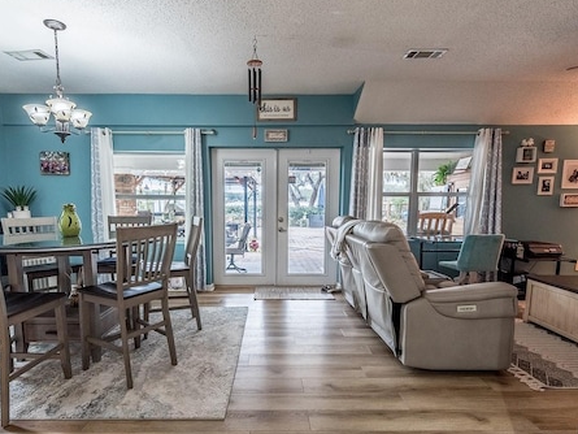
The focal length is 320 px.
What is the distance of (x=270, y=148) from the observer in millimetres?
4655

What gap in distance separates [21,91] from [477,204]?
6.35 meters

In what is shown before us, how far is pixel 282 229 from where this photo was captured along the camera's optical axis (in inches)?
187

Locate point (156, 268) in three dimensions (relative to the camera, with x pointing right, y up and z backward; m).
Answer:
(-0.98, -0.38, -2.30)

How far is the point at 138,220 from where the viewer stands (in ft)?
11.4

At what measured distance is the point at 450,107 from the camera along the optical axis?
446 cm

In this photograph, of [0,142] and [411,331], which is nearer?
[411,331]

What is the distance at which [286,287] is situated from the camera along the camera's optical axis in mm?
4648

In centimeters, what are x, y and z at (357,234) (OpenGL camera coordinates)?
(57, -16, -279)

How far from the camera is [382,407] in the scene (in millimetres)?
1914

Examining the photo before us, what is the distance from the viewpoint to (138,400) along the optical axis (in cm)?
187

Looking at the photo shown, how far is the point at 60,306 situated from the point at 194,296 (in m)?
1.20

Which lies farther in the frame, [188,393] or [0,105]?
[0,105]

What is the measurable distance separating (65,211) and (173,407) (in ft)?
6.35

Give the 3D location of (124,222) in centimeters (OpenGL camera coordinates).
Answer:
(-183, -7, -346)

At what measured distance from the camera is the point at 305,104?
15.0ft

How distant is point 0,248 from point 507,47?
454 cm

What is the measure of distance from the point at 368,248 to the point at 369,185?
7.86 ft

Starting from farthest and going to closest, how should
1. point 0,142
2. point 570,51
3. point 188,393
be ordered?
point 0,142, point 570,51, point 188,393

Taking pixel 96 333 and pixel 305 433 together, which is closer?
pixel 305 433

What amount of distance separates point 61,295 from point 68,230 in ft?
2.71

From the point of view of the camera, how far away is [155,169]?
4.65 meters

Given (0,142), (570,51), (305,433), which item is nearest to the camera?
(305,433)
